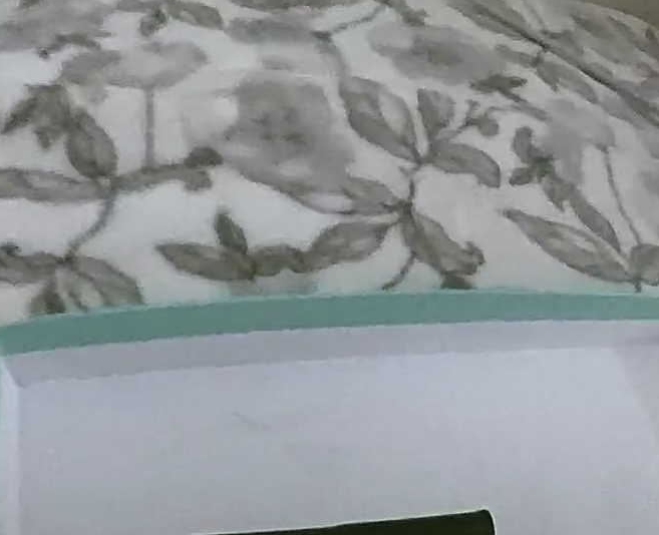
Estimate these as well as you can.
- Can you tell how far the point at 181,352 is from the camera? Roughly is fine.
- roughly 17 cm
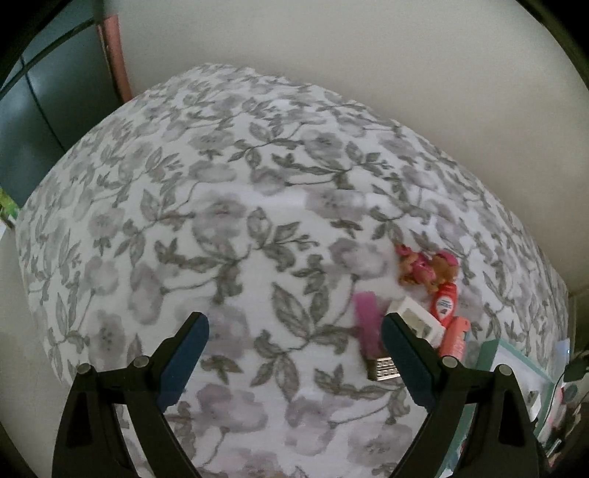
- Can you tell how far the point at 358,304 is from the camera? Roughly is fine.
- roughly 21 cm
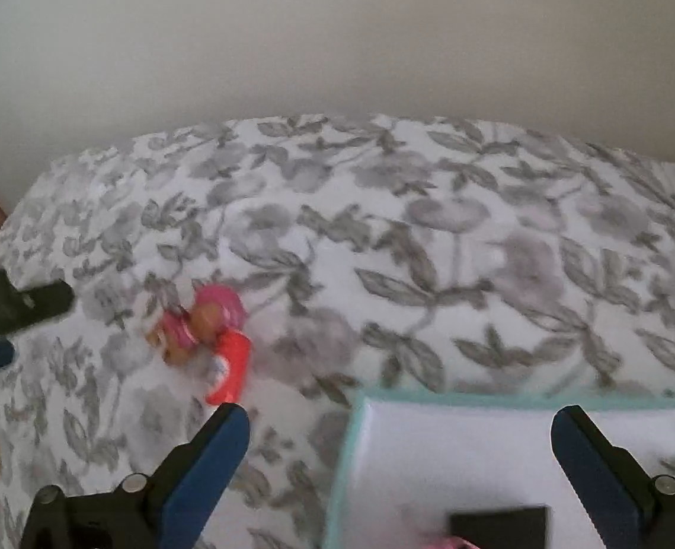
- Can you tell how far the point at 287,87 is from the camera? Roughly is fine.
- roughly 43 cm
